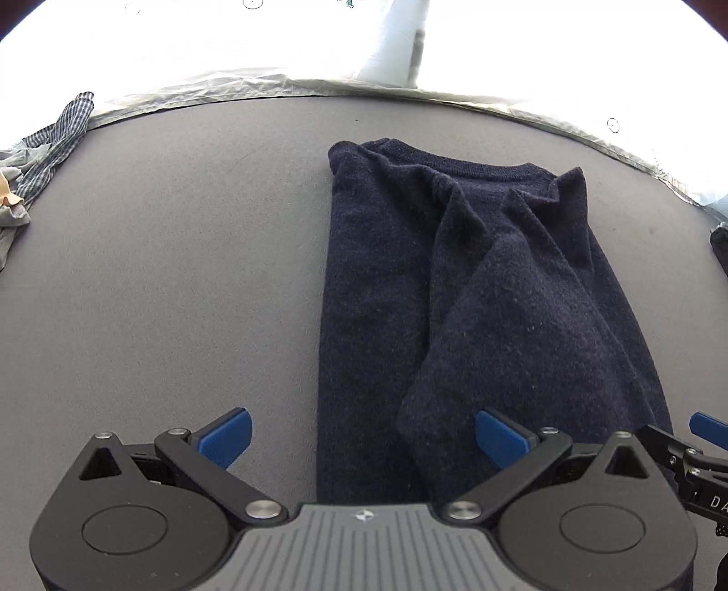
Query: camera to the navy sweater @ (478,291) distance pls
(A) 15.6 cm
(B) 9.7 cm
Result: A
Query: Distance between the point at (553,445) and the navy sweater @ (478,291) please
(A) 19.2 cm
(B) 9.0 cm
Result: B
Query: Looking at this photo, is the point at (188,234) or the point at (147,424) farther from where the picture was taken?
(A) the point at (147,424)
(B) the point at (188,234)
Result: B
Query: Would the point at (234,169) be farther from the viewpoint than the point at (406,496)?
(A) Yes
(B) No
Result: A
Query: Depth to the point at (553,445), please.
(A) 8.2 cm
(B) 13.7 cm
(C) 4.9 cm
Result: A
